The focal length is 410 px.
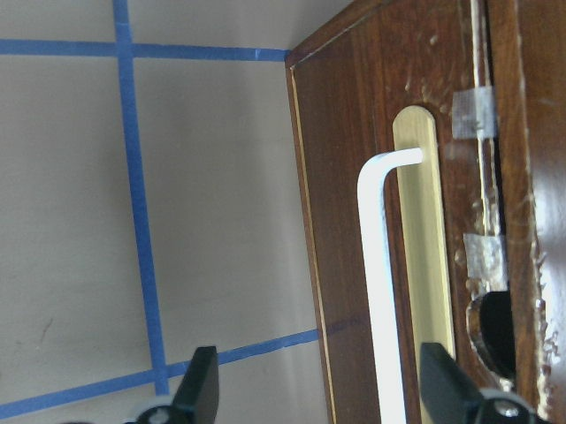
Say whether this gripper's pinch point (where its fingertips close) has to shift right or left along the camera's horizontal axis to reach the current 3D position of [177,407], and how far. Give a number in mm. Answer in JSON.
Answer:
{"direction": "left", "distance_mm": 42}

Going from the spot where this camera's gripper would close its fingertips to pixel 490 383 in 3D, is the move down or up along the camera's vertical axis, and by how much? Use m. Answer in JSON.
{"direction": "down", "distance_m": 0.021}

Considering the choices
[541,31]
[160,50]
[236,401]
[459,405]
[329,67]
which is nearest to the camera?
[459,405]

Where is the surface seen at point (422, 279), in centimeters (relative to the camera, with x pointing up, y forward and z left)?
(-3.4, 21.2, -7.1)

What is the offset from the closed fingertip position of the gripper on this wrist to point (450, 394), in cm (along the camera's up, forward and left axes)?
(0.4, -3.9, -3.6)

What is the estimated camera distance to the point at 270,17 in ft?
1.09

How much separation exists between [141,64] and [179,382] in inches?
9.50

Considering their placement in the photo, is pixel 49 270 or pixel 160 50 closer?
pixel 49 270

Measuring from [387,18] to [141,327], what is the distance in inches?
10.31

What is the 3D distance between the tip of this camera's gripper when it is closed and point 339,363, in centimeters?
18.8

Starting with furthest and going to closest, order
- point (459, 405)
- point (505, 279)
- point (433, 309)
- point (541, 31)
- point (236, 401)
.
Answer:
point (236, 401) → point (433, 309) → point (505, 279) → point (541, 31) → point (459, 405)

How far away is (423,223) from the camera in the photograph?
20.6 cm

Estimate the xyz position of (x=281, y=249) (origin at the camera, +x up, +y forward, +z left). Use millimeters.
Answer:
(-30, 346, 3)

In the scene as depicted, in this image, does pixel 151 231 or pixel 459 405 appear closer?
pixel 459 405

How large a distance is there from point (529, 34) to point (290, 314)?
0.27 metres

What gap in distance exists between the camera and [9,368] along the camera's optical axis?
272mm

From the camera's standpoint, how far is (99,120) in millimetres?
287

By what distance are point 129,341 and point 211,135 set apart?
16.6cm

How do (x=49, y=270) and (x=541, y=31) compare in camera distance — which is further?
(x=49, y=270)

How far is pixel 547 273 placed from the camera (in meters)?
0.16

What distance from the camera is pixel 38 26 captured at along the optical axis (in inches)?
10.64

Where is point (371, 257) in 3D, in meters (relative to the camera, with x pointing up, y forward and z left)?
(-0.021, 0.198, -0.042)

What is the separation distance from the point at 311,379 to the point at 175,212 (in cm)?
18.9

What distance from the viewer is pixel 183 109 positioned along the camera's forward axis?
310 mm

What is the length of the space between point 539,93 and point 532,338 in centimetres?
9.7

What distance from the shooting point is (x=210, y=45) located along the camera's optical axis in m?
0.32

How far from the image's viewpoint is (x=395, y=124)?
214mm
